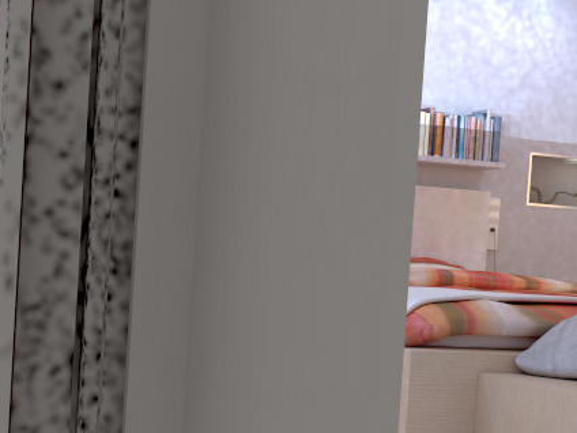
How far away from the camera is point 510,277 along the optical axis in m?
5.61

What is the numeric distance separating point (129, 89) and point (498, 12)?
5947 mm

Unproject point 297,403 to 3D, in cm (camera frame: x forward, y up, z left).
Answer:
(78, -12, -1)

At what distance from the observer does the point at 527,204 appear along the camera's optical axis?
685cm

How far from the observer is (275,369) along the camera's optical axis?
0.83m

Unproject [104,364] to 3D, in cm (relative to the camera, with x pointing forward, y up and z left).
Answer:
(107, -13, 16)

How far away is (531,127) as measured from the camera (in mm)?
6860

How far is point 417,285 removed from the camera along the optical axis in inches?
212

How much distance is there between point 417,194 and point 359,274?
5.86m

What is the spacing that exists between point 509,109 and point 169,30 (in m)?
5.92

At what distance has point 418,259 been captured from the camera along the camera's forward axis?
21.1 feet

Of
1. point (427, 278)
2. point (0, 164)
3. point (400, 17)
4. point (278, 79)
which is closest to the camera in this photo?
point (400, 17)

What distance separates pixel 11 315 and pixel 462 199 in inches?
226

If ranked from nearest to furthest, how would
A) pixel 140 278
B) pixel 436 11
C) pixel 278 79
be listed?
1. pixel 278 79
2. pixel 140 278
3. pixel 436 11

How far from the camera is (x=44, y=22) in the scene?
1.05 metres

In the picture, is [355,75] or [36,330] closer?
[355,75]

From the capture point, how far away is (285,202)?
0.84 meters

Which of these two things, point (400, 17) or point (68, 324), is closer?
point (400, 17)

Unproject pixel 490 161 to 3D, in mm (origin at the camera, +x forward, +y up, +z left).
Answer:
(6556, 294, -1088)

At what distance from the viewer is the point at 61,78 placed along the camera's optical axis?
41.4 inches

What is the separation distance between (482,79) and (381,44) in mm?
6182

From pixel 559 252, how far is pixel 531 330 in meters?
3.52

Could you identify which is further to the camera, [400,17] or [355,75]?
[355,75]
